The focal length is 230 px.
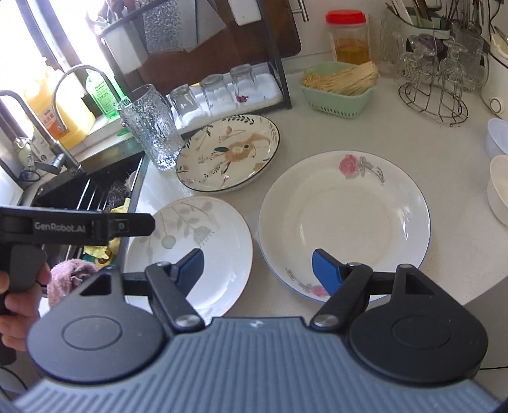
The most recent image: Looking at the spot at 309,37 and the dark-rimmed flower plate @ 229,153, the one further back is the spot at 309,37.
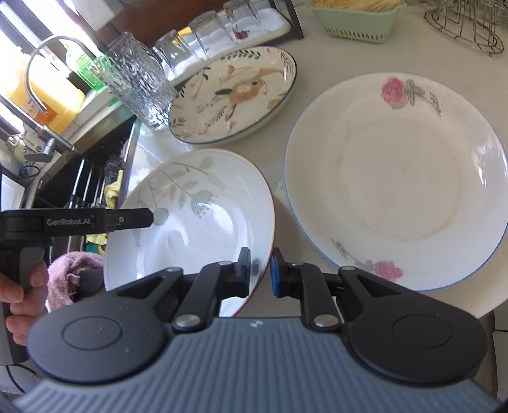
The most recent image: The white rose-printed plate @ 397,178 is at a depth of 0.173 m.
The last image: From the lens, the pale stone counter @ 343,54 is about 0.268 m away.
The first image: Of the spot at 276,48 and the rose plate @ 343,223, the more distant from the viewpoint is the spot at 276,48.
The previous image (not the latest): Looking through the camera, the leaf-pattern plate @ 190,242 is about 0.310 m away.
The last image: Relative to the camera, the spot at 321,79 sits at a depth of 0.259 m.
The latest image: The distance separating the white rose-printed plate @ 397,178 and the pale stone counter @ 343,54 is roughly 0.203 m.
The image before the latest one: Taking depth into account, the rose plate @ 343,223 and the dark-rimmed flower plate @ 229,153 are 0.227 m apart.
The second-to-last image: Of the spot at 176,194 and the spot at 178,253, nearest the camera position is the spot at 178,253.
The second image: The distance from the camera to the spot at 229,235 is 0.183 m.
